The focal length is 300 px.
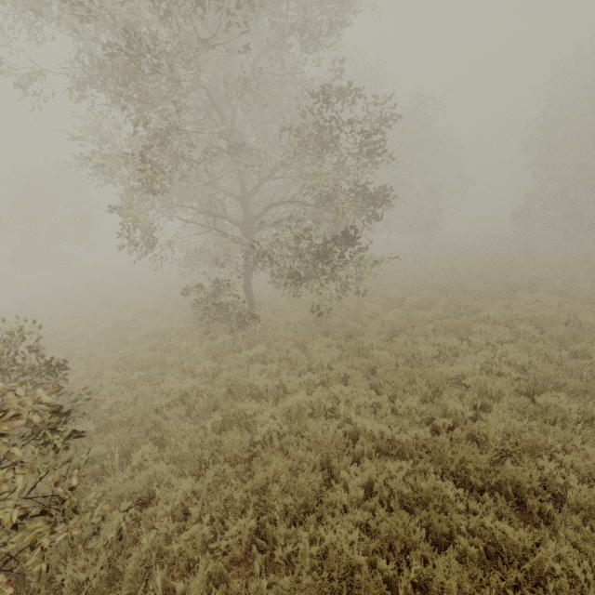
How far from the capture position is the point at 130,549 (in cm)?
423

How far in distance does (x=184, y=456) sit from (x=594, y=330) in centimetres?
1253

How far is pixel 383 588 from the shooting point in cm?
349

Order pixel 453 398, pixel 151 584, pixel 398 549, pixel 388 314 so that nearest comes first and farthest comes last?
pixel 398 549
pixel 151 584
pixel 453 398
pixel 388 314

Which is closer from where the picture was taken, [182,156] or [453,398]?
[453,398]

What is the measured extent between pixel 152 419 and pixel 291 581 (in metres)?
4.40

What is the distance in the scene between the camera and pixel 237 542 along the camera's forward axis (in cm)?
423

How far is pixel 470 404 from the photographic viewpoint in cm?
648

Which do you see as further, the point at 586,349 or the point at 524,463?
the point at 586,349

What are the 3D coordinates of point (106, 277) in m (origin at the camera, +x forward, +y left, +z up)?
(28.88, 18.54, 1.94)

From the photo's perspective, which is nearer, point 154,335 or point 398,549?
point 398,549

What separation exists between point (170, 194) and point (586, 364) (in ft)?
49.4

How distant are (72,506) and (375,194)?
11258 millimetres

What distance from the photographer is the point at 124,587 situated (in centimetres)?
362

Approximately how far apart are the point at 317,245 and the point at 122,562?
8588 mm

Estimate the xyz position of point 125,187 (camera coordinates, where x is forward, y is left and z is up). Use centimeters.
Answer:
(1206, 695, 447)

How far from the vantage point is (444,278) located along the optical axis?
1761 centimetres

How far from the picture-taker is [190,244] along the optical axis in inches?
749

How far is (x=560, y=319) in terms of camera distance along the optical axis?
10125 millimetres

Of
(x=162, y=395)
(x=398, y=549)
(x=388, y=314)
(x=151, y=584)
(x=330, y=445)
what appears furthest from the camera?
(x=388, y=314)

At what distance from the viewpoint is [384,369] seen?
7.88m
